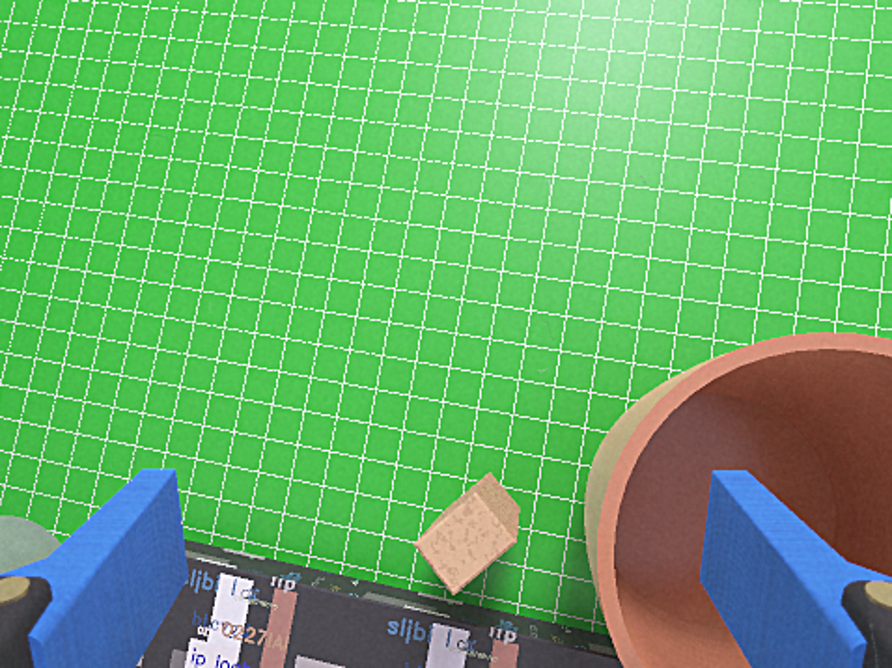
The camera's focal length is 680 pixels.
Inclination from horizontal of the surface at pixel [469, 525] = 0°
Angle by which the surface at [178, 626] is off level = 0°
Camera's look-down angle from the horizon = 80°
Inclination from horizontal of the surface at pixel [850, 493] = 84°
